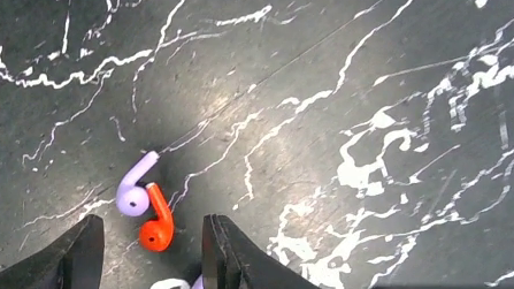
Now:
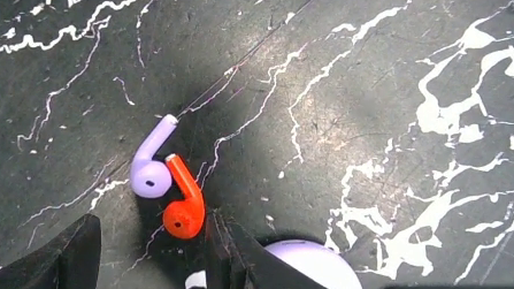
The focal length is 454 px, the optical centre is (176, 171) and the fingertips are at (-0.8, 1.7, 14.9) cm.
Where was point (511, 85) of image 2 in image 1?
[403, 157]
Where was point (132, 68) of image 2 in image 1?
[126, 111]
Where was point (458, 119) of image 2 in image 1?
[368, 177]
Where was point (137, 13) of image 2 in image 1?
[135, 69]
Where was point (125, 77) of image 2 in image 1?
[120, 118]
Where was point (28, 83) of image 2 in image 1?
[38, 113]
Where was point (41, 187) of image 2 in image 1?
[38, 199]
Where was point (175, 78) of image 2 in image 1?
[159, 123]
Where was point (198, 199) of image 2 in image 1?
[168, 220]
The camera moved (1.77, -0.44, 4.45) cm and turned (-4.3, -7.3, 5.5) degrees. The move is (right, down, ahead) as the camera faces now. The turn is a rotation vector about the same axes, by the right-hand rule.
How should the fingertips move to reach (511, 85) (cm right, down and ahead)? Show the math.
In image 1: (403, 157)
Lens distortion: small
With the camera's turn undone = (403, 157) rotated by (4.3, 7.3, -5.5) degrees = (478, 94)
Shift in x = 478 - 511 = -33 px
Pixels from centre = 478 - 176 = 302 px
Depth = (focal length × move right - pixels from centre × move ahead) / shift = (454 × 1.77 - 302 × 4.45) / (-33) = (803.58 - 1343.9) / (-33) = -540.32 / (-33) = 16.4 cm
Right of the camera ≈ 12.2 cm
Down from the camera ≈ -3.1 cm
From the fingertips = (right, down, depth) - fingertips = (12.2, -3.1, 16.4) - (-0.8, 1.7, 14.9) = (13.0, -4.8, 1.5) cm
Would the fingertips close on that exact spot? no
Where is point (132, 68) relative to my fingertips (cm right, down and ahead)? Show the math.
In image 1: (126, 111)
Lens distortion: small
With the camera's turn undone = (126, 111) rotated by (4.3, 7.3, -5.5) degrees = (177, 79)
Shift in x = 177 - 132 = 45 px
Pixels from centre = 177 - 176 = 1 px
Depth = (focal length × move right - pixels from centre × move ahead) / shift = (454 × 1.77 - 1 × 4.45) / 45 = (803.58 - 4.45) / 45 = 799.13 / 45 = 17.8 cm
Right of the camera = (x - centre x) × depth / focal length = (132 - 176) × 17.8 / 454 = -1.7 cm
Down from the camera = (y - centre y) × depth / focal length = (68 - 171) × 17.8 / 454 = -4.0 cm
From the fingertips = (right, down, depth) - fingertips = (-1.7, -4.0, 17.8) - (-0.8, 1.7, 14.9) = (-0.9, -5.7, 2.9) cm
Would the fingertips close on that exact spot? no
